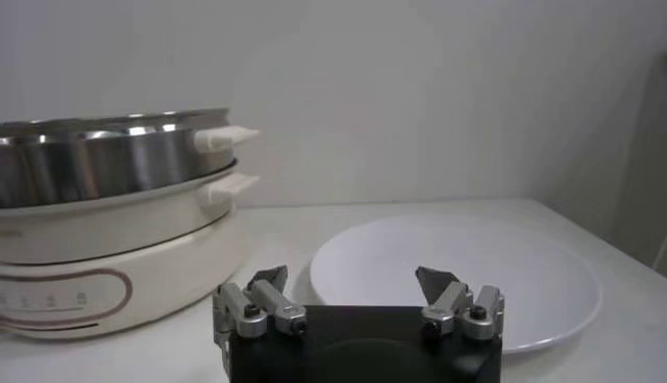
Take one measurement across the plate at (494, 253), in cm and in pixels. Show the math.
True size ~ 30.4 cm
Edges: (330, 239), (597, 312)
Size in pixels = sqrt((597 - 330)**2 + (312 - 239)**2) = 277 px
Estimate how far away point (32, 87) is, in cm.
73.4
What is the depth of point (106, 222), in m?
0.320
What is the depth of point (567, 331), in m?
0.274
